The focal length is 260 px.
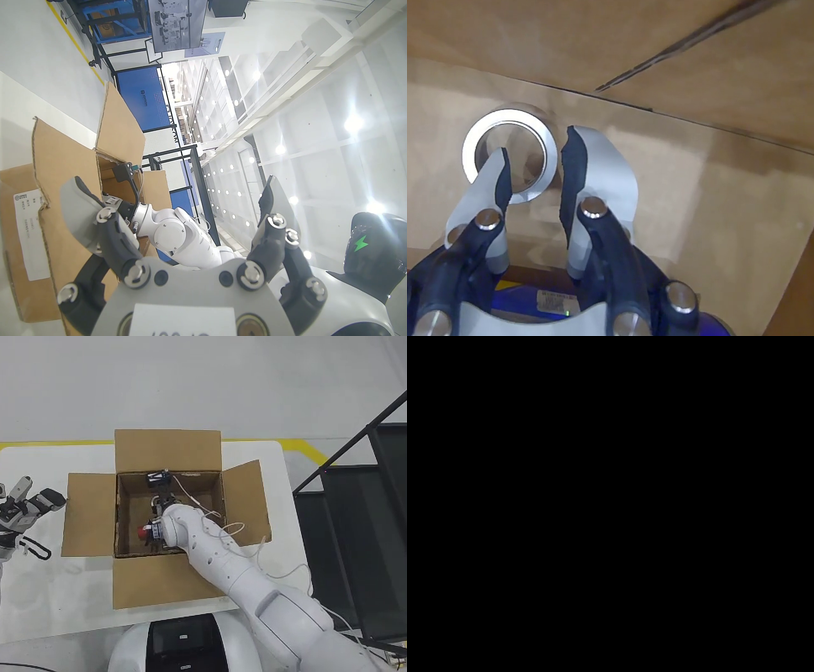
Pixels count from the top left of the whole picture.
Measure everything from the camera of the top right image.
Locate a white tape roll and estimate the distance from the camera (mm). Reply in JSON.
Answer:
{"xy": [486, 127], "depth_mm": 123}

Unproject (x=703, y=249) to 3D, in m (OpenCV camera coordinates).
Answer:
(0.053, 0.048, 0.172)

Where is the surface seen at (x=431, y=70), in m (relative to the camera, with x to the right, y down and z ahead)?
(-0.094, -0.052, 0.118)

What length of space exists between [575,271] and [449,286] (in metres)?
0.039

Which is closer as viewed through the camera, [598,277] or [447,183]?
[598,277]

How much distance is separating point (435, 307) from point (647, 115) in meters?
0.126

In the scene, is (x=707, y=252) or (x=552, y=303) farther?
(x=707, y=252)

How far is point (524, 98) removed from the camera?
13.1 centimetres

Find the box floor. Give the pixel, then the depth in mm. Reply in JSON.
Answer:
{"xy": [694, 199], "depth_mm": 163}

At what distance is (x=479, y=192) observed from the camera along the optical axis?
9.2 cm

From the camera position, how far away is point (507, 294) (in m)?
0.119

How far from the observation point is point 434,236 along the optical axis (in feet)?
0.451

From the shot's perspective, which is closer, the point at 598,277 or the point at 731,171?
the point at 598,277

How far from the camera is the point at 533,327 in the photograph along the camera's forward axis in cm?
6.0

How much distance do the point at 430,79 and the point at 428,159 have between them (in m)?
0.045

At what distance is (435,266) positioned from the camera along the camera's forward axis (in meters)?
0.063

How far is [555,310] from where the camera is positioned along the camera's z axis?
12.1 cm

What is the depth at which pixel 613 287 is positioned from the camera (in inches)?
2.74

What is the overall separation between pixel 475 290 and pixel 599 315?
35mm
